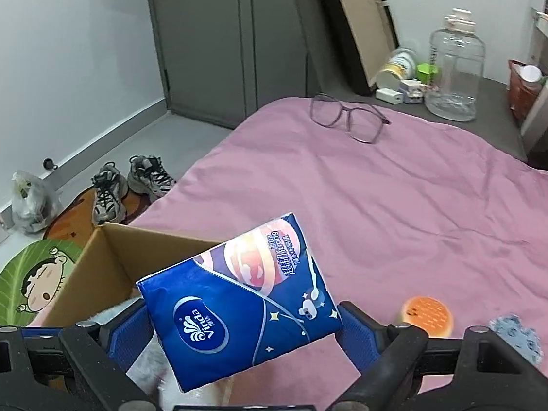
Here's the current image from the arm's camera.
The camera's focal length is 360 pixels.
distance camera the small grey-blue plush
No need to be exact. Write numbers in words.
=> Two hundred fifty-three millimetres
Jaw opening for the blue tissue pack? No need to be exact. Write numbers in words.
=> Sixty-three millimetres
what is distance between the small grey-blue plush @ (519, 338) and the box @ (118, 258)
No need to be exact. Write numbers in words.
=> Three hundred ninety-four millimetres
